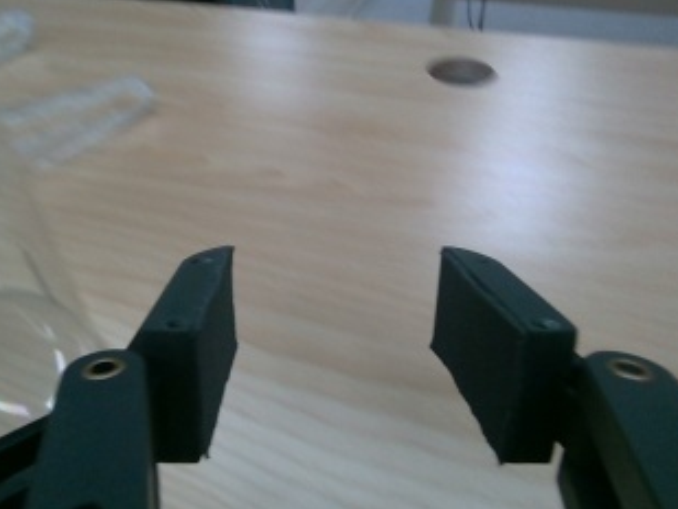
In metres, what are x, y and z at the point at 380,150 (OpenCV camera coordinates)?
(0.025, -0.064, 0.294)

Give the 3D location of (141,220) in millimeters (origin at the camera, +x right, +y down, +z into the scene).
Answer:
(-106, -18, 246)

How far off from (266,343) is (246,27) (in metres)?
0.349

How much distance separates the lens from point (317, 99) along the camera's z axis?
1.108 feet

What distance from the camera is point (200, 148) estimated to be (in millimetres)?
294

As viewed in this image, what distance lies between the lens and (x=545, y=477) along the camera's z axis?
0.162 meters

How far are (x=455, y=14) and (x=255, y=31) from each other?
52.70 inches

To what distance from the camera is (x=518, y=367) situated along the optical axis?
73 mm

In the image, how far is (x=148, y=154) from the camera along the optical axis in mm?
288

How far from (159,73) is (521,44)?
0.973 feet

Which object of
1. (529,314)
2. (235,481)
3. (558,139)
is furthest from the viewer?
(558,139)

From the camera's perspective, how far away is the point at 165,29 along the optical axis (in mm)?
432

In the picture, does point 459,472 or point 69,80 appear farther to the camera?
point 69,80

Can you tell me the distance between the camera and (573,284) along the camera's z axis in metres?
0.221

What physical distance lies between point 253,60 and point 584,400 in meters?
0.377

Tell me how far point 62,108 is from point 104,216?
13.8cm

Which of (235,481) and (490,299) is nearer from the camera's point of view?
(490,299)

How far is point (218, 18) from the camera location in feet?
1.476

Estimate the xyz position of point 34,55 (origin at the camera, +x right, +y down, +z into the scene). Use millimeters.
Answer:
(-266, -173, 391)

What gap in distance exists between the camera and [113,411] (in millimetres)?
56

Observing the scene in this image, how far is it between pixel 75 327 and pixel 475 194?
20.9 centimetres

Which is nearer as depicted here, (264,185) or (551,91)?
(264,185)

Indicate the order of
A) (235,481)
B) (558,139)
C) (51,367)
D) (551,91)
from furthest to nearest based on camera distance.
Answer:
(551,91)
(558,139)
(51,367)
(235,481)
